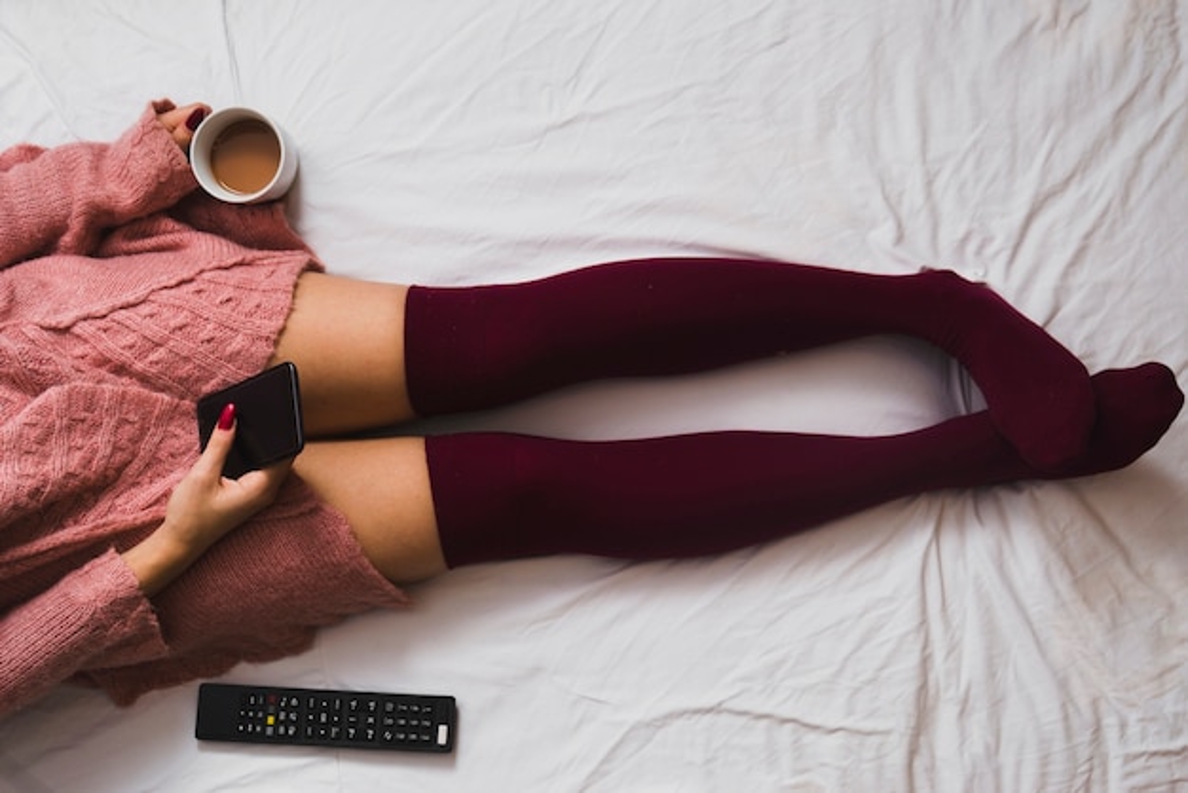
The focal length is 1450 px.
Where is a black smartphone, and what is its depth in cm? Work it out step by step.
Position in the image: (257, 420)
Opposite edges: (222, 467), (297, 382)
Apparent size = √((297 - 222)² + (467 - 382)²) = 113 px
Actual size ≈ 8.4 cm
Distance from the camera = focal length · actual size / apparent size = 1450 · 8.4 / 113 = 107.8 cm
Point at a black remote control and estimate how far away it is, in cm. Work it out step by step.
Position in the image: (325, 718)
Opposite edges: (198, 712), (456, 723)
Apparent size = √((456 - 198)² + (723 - 712)²) = 258 px
Actual size ≈ 21.2 cm
Distance from the camera = focal length · actual size / apparent size = 1450 · 21.2 / 258 = 119.1 cm
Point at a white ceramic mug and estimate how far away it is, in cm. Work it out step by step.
Position in the image: (241, 160)
Opposite edges: (194, 139), (295, 175)
Apparent size = √((295 - 194)² + (175 - 139)²) = 107 px
Actual size ≈ 9.0 cm
Distance from the camera = focal length · actual size / apparent size = 1450 · 9.0 / 107 = 122.0 cm
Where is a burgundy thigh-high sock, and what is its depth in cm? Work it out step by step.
Position in the image: (741, 479)
Opposite edges: (439, 513), (1173, 416)
Apparent size = √((1173 - 439)² + (513 - 416)²) = 740 px
Actual size ≈ 58.6 cm
Distance from the camera = focal length · actual size / apparent size = 1450 · 58.6 / 740 = 114.8 cm
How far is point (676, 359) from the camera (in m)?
1.176
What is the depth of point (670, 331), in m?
1.152
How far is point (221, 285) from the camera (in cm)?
114.7
